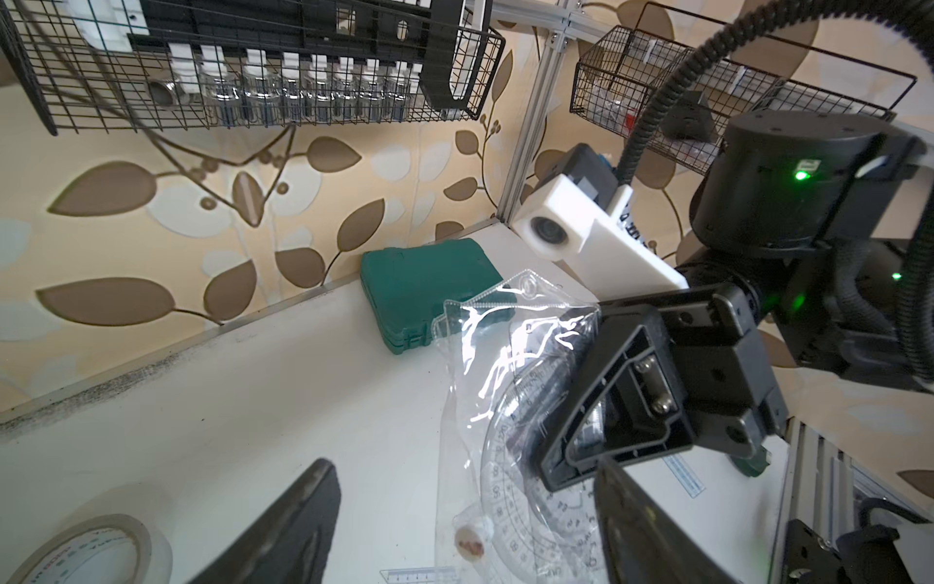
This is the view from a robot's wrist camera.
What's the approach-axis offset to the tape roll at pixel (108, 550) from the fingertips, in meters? 0.108
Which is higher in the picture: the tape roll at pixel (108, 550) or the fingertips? the fingertips
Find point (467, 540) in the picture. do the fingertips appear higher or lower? higher
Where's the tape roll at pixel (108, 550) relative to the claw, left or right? left
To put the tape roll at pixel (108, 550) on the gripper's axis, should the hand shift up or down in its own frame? down
